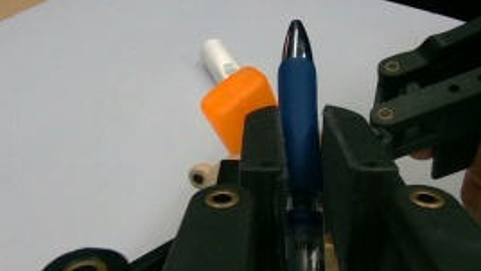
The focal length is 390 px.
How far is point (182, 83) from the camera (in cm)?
33.6
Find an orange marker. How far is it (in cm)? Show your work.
Position in the image: (239, 94)
Endpoints: (207, 117), (247, 66)
Size in pixels = √((247 − 207)² + (117 − 66)²) = 65 px
Real size ≈ 2.4 cm
Distance = focal length × real size / size in pixels = 390 × 2.4 / 65 = 14.4 cm
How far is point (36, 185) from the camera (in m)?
0.250
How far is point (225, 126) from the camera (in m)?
0.142
